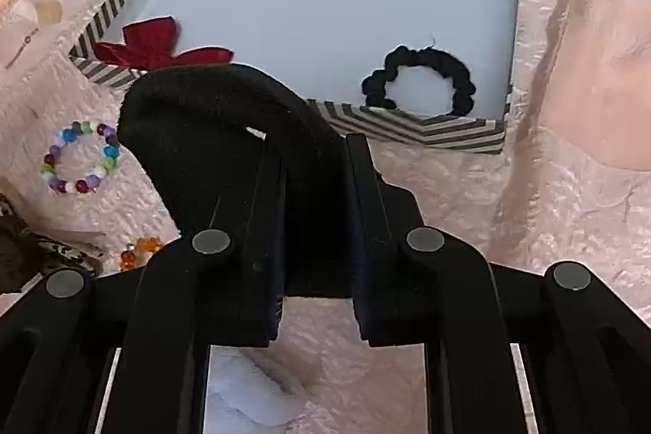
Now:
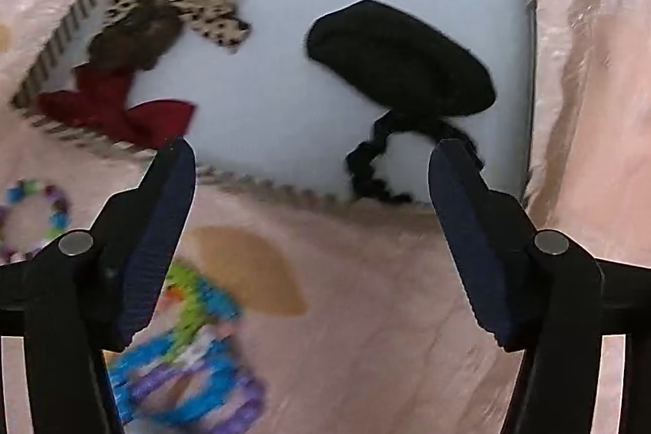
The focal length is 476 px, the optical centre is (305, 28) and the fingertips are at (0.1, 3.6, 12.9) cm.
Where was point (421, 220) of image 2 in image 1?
[426, 125]
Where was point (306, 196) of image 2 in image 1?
[326, 106]
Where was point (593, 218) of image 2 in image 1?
[570, 136]
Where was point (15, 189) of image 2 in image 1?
[70, 130]
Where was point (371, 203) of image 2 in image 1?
[383, 111]
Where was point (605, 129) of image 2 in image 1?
[582, 66]
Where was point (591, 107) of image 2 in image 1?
[569, 49]
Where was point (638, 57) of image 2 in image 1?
[614, 10]
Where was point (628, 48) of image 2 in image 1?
[604, 2]
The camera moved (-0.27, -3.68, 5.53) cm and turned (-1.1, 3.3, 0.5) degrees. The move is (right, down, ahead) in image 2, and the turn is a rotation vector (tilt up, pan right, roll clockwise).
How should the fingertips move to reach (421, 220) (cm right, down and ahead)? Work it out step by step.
In image 1: (426, 125)
Lens distortion: too large to triangulate
Depth ≈ 20.0 cm
Right of the camera ≈ 5.3 cm
Down from the camera ≈ 8.8 cm
Offset = (right, down, depth) − fingertips = (5.3, 8.8, 20.0) − (0.1, 3.6, 12.9) = (5.2, 5.2, 7.1) cm
Is that point where the fingertips would close? no
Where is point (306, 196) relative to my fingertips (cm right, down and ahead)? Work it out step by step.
In image 1: (326, 106)
Lens distortion: small
Without the rotation = (326, 106) rotated by (1.1, -3.3, -0.5) degrees = (299, 97)
Shift in y = 97 − 196 = -99 px
Pixels from centre = 97 − 28 = 69 px
Depth = (focal length × move down − pixels from centre × move ahead) ÷ shift = (476 × (-3.68) − 69 × 5.53) ÷ (-99) = (-1751.68 − 381.57) ÷ (-99) = -2133.25 ÷ (-99) = 21.5 cm
Right of the camera ≈ 0.1 cm
Down from the camera ≈ 8.0 cm
Offset = (right, down, depth) − fingertips = (0.1, 8.0, 21.5) − (0.1, 3.6, 12.9) = (0.0, 4.4, 8.6) cm
Is that point where the fingertips would close? no
